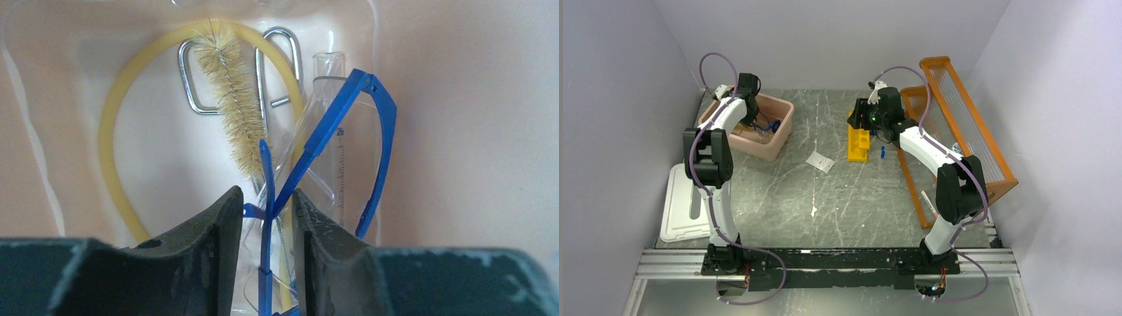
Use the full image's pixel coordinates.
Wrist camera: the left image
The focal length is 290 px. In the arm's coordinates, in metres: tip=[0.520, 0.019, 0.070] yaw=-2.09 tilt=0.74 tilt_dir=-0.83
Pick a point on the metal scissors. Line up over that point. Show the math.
Metal scissors: at (188, 79)
Spot straight below the gripper: (249, 170)
Error right in the picture ≈ -0.038 m
Error up in the picture ≈ 0.061 m
Picture right, in the arm's axes = (cos(yaw), sin(yaw)) = (cos(-2.09), sin(-2.09)) = (-0.496, -0.868)
Picture up, in the arm's axes = (-sin(yaw), cos(yaw)) = (0.868, -0.496)
Move = error right × picture right + error up × picture up = -0.038 × (-0.496, -0.868) + 0.061 × (0.868, -0.496) = (0.072, 0.003) m
New position = tip + move = (0.520, 0.019) + (0.072, 0.003) = (0.592, 0.022) m
Distance to move = √(0.072² + 0.003²) = 0.072 m
Already lined up (within 0.02 m)? 0.072 ≥ 0.02, so no
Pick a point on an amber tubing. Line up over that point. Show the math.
Amber tubing: at (112, 131)
Spot straight below the gripper: (249, 170)
Error right in the picture ≈ -0.085 m
Error up in the picture ≈ 0.028 m
Picture right, in the arm's axes = (cos(yaw), sin(yaw)) = (cos(-2.09), sin(-2.09)) = (-0.496, -0.868)
Picture up, in the arm's axes = (-sin(yaw), cos(yaw)) = (0.868, -0.496)
Move = error right × picture right + error up × picture up = -0.085 × (-0.496, -0.868) + 0.028 × (0.868, -0.496) = (0.066, 0.060) m
New position = tip + move = (0.520, 0.019) + (0.066, 0.060) = (0.586, 0.079) m
Distance to move = √(0.066² + 0.060²) = 0.089 m
Already lined up (within 0.02 m)? 0.089 ≥ 0.02, so no
